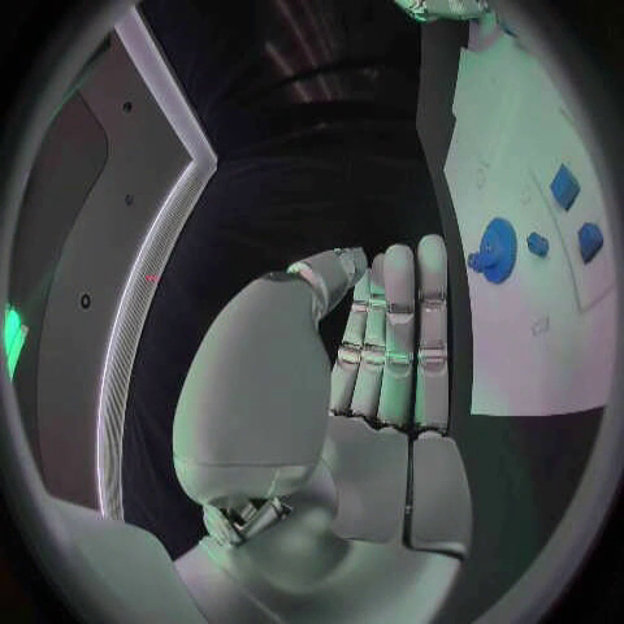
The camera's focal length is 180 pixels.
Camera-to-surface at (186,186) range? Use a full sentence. The surface at (186,186) has a depth from the camera of 103.1 cm.
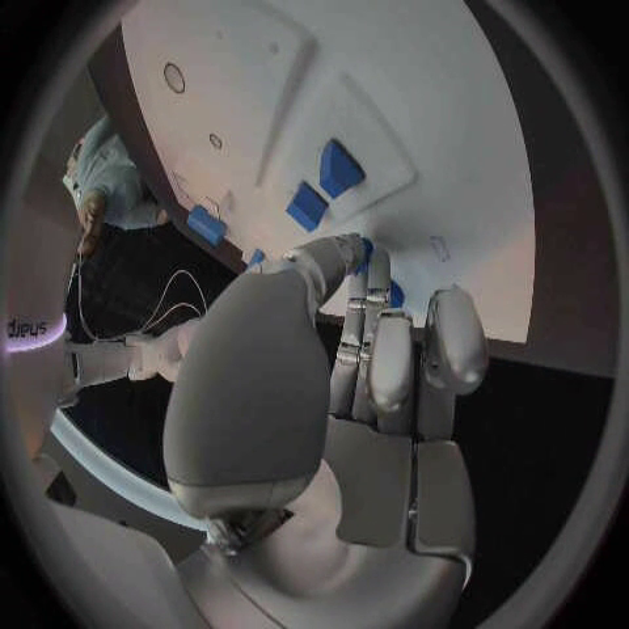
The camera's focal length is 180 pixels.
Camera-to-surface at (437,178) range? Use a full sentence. The surface at (437,178) has a depth from the camera of 6.7 cm.
